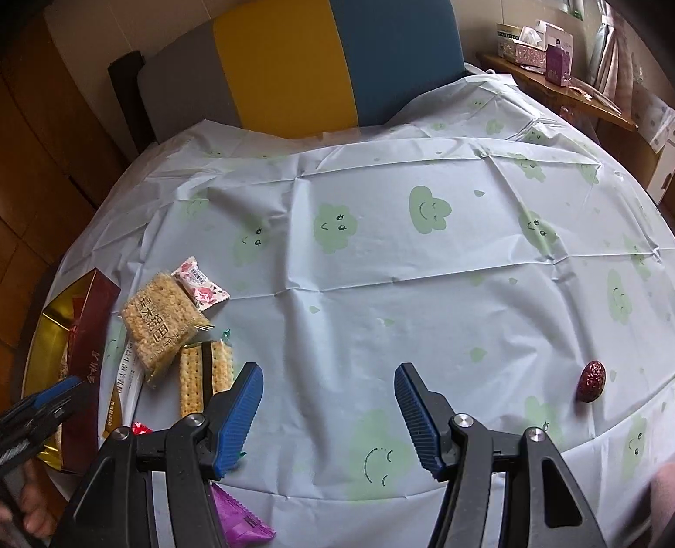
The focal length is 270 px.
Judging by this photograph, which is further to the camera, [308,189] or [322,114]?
[322,114]

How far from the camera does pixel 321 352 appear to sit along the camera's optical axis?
19.4 cm

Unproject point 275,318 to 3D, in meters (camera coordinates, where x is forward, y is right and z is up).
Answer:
(0.218, -0.051, -0.037)

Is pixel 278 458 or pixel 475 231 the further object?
pixel 475 231

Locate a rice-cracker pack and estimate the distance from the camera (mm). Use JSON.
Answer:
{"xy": [159, 323], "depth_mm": 205}

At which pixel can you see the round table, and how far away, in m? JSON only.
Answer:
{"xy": [377, 261], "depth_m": 0.233}

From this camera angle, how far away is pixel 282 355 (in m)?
0.198

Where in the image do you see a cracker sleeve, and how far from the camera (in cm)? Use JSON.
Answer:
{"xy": [203, 378], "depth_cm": 17.8}

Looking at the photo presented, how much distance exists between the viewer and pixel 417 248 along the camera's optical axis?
0.766ft

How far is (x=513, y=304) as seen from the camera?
185 millimetres

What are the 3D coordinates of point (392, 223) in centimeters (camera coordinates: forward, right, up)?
(25.5, 5.3, 5.0)

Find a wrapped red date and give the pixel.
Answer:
[591,381]

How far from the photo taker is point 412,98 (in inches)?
26.57

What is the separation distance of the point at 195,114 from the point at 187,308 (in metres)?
0.850

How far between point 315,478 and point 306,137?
34.15 inches

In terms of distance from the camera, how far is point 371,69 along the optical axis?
2.040 ft

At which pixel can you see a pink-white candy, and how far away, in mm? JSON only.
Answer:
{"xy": [198, 285], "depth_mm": 237}

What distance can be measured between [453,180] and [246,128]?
756mm

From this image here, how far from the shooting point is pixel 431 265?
0.221 metres

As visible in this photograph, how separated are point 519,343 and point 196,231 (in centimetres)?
36.5

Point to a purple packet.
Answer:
(240, 522)

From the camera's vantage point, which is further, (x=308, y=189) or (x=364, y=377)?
(x=308, y=189)

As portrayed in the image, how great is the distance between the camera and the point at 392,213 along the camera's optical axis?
26.3cm
